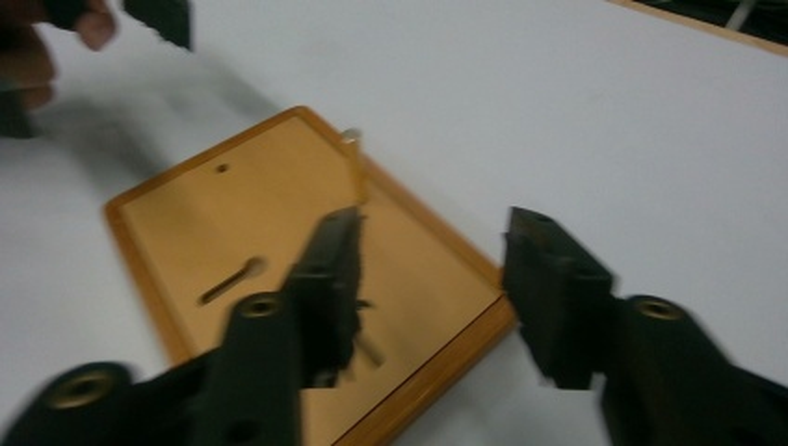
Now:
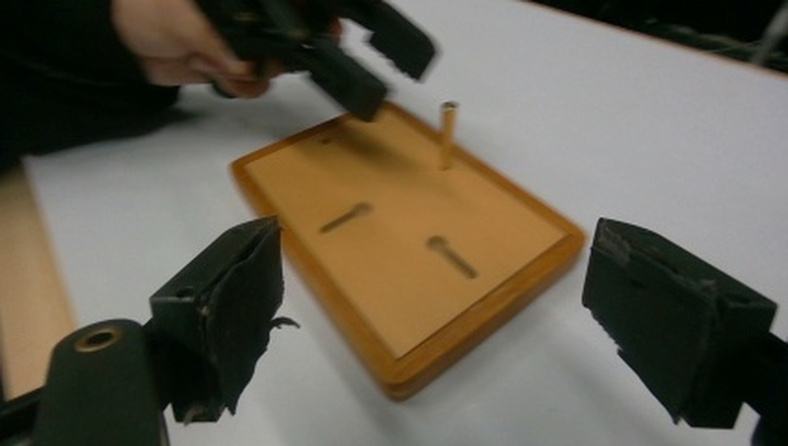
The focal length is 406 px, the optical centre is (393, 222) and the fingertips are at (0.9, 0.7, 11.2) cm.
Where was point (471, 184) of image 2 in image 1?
[389, 225]
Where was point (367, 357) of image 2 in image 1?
out of view
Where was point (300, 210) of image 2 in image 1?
[179, 271]
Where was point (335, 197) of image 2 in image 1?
[224, 251]
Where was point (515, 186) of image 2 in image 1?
[443, 226]
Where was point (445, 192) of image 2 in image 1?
[356, 237]
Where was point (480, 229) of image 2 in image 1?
[394, 292]
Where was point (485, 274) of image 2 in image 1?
[395, 359]
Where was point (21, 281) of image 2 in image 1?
out of view
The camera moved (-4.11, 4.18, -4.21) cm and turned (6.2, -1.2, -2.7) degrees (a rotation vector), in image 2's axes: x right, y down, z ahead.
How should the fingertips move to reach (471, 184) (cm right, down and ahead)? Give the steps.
Match in image 1: (389, 225)
Lens distortion: small
Corrected for the turn = (389, 225) rotated by (-6.2, 1.2, 2.7) degrees = (396, 269)
Parallax in y = 269 − 184 = 85 px
Pixels from centre = 269 − 222 = 47 px
Depth = (focal length × move down − pixels from centre × move ahead) ÷ parallax = (406 × 4.18 − 47 × (-4.21)) ÷ 85 = (1697.08 − (-197.87)) ÷ 85 = 1894.95 ÷ 85 = 22.3 cm
Right of the camera = (x − centre x) × depth ÷ focal length = (471 − 393) × 22.3 ÷ 406 = 4.3 cm
Down from the camera = (y − centre y) × depth ÷ focal length = (184 − 222) × 22.3 ÷ 406 = -2.1 cm
Offset = (right, down, depth) − fingertips = (4.3, -2.1, 22.3) − (0.9, 0.7, 11.2) = (3.4, -2.8, 11.1) cm
Between the fingers? no
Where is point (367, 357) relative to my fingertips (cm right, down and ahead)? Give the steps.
Match in image 1: out of view, so can't triangulate
Estimated depth ≈ 15.8 cm
Right of the camera = (x − centre x) × depth ÷ focal length = (367 − 393) × 15.8 ÷ 406 = -1.0 cm
Down from the camera = (y − centre y) × depth ÷ focal length = (357 − 222) × 15.8 ÷ 406 = 5.3 cm
Offset = (right, down, depth) − fingertips = (-1.0, 5.3, 15.8) − (0.9, 0.7, 11.2) = (-1.9, 4.6, 4.6) cm
Between the fingers? no
